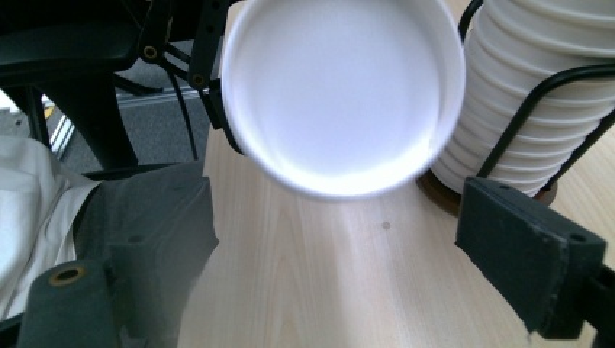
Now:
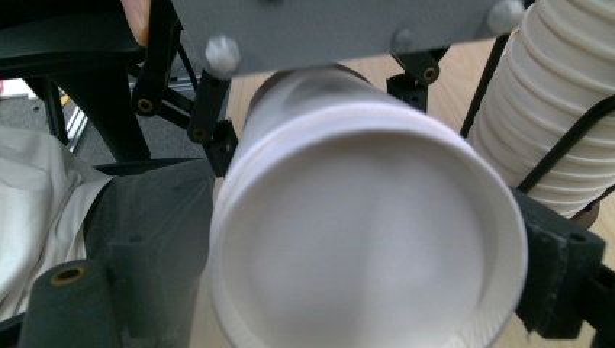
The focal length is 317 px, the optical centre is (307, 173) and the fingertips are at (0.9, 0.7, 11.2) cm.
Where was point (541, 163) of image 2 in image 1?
[498, 144]
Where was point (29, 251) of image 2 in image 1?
[19, 251]
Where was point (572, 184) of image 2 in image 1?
[527, 163]
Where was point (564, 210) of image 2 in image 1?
[526, 189]
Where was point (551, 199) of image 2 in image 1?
[511, 178]
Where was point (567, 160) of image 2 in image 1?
[519, 139]
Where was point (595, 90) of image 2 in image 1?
[535, 75]
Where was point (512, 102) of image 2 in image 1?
[474, 94]
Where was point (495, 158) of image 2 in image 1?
[460, 145]
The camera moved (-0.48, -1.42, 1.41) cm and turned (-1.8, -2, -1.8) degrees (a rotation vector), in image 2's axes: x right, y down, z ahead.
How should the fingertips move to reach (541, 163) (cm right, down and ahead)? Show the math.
Same point in image 1: (498, 144)
Lens distortion: small
With the camera's turn undone = (498, 144) rotated by (1.8, 2, 1.8) degrees = (515, 140)
Parallax in x = 515 - 541 = -26 px
Pixels from centre = 515 - 307 = 208 px
Depth = (focal length * move right - pixels from centre * move ahead) / parallax = (317 * (-0.48) - 208 * 1.41) / (-26) = (-152.16 - 293.28) / (-26) = -445.44 / (-26) = 17.1 cm
Right of the camera: about 12.8 cm
Down from the camera: about -0.6 cm
Offset = (right, down, depth) - fingertips = (12.8, -0.6, 17.1) - (0.9, 0.7, 11.2) = (11.9, -1.3, 5.9) cm
Would the fingertips close on that exact spot? no
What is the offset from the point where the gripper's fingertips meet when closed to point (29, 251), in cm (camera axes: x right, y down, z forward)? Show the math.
Same point in image 1: (19, 251)
Lens distortion: small
With the camera's turn undone = (19, 251) rotated by (1.8, 2, 1.8) degrees = (38, 230)
Parallax in y = 230 - 251 = -21 px
Pixels from centre = 230 - 173 = 57 px
Depth = (focal length * move down - pixels from centre * move ahead) / parallax = (317 * (-1.42) - 57 * 1.41) / (-21) = (-450.14 - 80.37) / (-21) = -530.51 / (-21) = 25.3 cm
Right of the camera: about -22.4 cm
Down from the camera: about 6.3 cm
Offset = (right, down, depth) - fingertips = (-22.4, 6.3, 25.3) - (0.9, 0.7, 11.2) = (-23.3, 5.6, 14.1) cm
Would the fingertips close on that exact spot? no
